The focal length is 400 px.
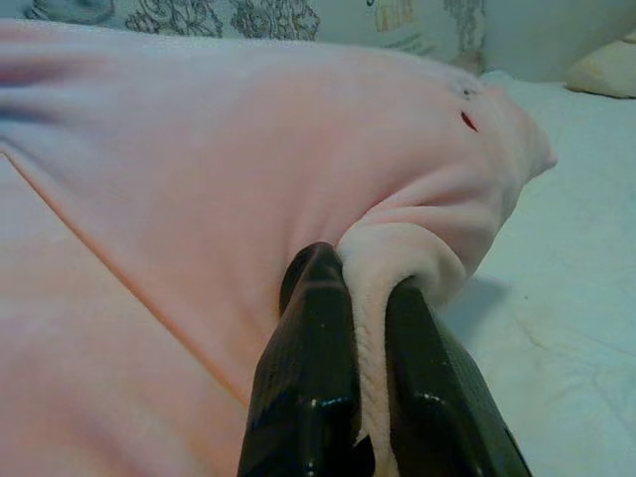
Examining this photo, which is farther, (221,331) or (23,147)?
(23,147)

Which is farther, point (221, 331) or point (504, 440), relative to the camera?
point (221, 331)

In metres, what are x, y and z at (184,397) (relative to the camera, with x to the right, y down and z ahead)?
(-0.030, 0.036, 0.089)

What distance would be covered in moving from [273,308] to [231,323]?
11 millimetres

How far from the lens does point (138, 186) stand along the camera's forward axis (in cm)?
11.7

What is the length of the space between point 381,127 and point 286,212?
4.3 cm

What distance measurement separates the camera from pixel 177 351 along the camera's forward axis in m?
0.096

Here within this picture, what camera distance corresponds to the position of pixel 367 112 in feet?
0.427

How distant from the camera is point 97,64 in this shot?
137 mm

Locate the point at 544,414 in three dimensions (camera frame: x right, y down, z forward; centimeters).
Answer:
(15.3, 12.2, 27.2)

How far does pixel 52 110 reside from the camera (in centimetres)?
13.3

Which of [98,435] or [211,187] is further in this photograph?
[211,187]

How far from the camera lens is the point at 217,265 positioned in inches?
4.16

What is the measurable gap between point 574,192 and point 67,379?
0.627 metres

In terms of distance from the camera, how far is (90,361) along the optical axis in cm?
9.1

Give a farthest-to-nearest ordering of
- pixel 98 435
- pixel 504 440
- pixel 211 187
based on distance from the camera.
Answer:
1. pixel 211 187
2. pixel 98 435
3. pixel 504 440

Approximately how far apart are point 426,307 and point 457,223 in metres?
0.059

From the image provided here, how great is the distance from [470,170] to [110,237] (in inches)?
4.41

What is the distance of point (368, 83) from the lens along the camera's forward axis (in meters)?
0.139

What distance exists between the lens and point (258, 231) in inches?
4.28

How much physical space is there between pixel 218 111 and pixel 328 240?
0.175ft

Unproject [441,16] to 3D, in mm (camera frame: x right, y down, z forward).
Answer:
(282, -499, 910)

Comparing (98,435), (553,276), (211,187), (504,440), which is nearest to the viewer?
(504,440)
